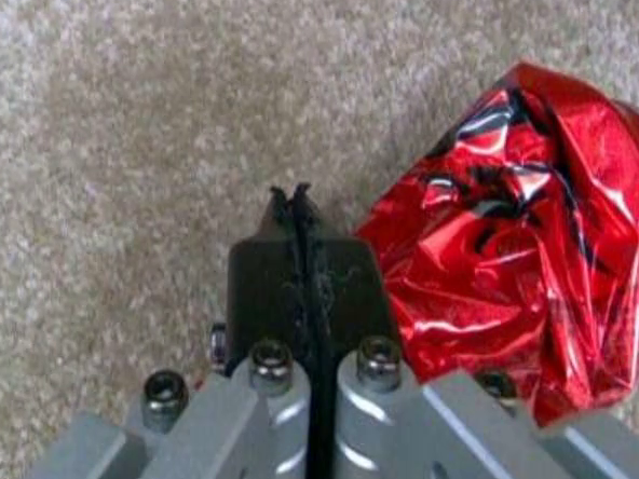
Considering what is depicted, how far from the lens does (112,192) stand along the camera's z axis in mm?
145

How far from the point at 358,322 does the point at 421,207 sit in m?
0.041

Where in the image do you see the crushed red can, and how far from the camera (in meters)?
(532, 248), 0.127 meters

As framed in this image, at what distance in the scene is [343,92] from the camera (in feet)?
0.571

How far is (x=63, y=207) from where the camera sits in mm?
140

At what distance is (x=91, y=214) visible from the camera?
14.1cm

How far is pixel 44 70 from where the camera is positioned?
149 mm

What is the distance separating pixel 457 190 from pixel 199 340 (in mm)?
72

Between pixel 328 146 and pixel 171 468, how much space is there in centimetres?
11.1

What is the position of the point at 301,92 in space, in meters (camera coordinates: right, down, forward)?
(-0.006, -0.036, 0.170)

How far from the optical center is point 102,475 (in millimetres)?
67

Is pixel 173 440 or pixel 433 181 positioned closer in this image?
pixel 173 440

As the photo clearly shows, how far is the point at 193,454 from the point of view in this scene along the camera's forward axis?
70 millimetres

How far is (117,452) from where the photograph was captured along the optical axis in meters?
0.071

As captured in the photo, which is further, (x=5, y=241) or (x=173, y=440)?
(x=5, y=241)

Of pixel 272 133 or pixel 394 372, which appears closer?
pixel 394 372

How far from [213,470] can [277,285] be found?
4.4cm

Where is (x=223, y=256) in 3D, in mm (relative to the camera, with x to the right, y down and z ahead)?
(-28, 4, 149)
